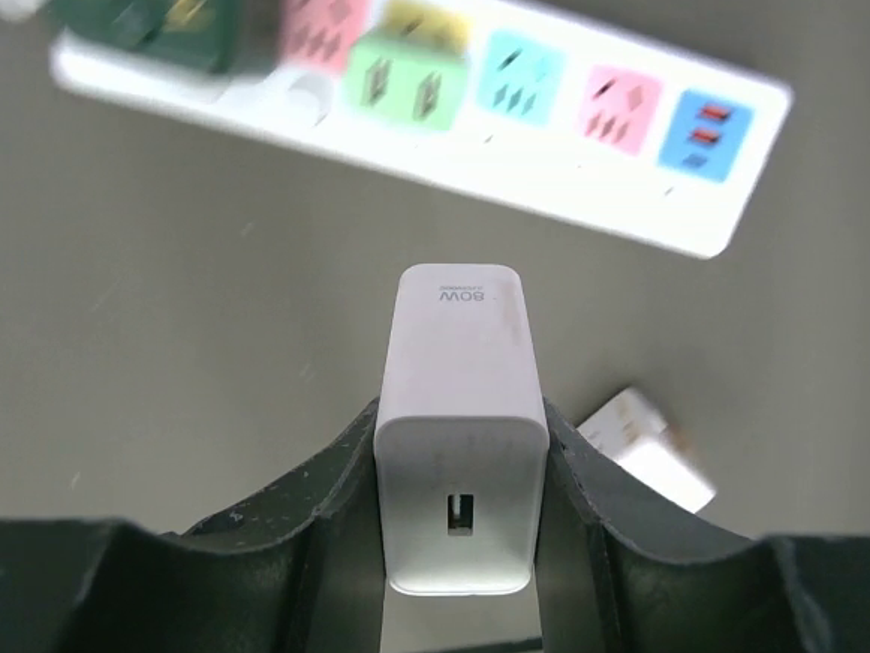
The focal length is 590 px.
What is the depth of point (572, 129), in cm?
24.7
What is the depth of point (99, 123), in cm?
26.9
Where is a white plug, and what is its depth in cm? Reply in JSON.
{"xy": [460, 445], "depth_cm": 10.3}
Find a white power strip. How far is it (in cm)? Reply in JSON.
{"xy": [587, 123], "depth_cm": 24.6}
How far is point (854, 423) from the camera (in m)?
0.353
